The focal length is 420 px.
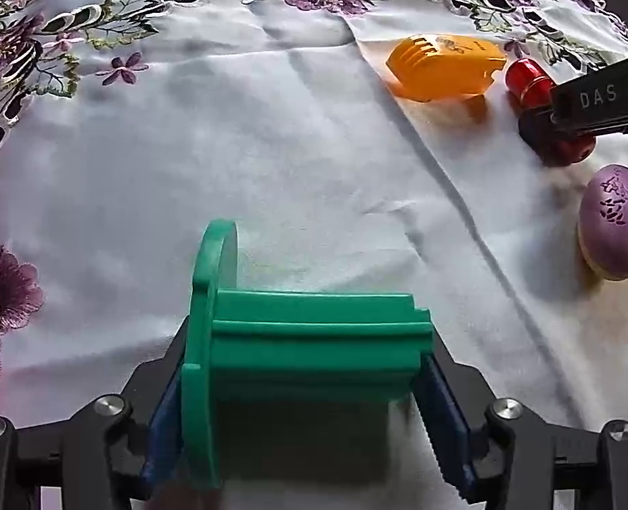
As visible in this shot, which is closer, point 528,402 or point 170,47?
point 528,402

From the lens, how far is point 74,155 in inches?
6.03

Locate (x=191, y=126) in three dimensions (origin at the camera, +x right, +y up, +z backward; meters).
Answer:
(-0.054, 0.056, -0.170)

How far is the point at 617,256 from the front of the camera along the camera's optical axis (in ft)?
0.457

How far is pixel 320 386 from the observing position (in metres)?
0.095

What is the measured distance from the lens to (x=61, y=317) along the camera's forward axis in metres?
0.119

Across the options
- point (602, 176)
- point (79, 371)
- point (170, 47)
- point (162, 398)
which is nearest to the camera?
point (162, 398)

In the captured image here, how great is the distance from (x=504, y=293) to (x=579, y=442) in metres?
0.085

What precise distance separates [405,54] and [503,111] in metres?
0.069

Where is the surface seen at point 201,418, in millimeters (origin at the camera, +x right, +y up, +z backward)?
(-23, -34, -80)

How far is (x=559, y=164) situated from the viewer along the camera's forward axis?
0.194 m

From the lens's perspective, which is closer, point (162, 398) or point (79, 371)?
point (162, 398)

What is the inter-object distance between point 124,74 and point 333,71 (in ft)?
0.364

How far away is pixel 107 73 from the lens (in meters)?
0.182

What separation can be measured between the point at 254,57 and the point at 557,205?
0.569ft

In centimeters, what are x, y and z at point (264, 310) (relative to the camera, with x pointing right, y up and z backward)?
(-1.2, -1.3, -9.7)

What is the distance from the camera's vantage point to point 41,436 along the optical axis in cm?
6.6

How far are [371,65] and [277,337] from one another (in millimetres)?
176

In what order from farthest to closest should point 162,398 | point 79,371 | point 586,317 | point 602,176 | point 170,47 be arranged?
point 170,47, point 602,176, point 586,317, point 79,371, point 162,398

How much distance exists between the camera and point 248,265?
0.461 ft

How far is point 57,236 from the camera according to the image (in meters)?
0.134

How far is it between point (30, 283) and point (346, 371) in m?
0.113
